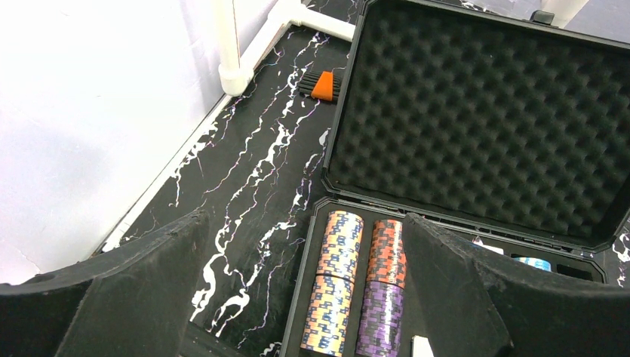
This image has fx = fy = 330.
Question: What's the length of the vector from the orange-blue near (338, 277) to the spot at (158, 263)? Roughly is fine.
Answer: 24 cm

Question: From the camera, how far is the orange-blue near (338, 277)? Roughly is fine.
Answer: 31 cm

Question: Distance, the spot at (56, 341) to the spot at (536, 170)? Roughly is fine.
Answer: 43 cm

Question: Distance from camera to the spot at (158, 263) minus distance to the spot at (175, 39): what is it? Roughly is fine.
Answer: -27 cm

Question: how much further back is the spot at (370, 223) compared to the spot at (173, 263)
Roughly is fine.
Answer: 25 cm

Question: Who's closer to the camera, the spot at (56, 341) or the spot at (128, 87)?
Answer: the spot at (56, 341)

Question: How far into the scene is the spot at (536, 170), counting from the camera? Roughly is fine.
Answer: 37 cm

